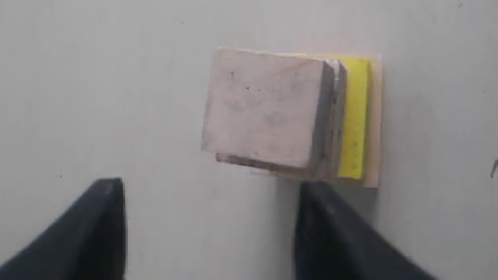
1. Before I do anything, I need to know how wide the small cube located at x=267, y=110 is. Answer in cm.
roughly 4.5 centimetres
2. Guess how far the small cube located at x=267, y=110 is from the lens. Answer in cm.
roughly 17.6 centimetres
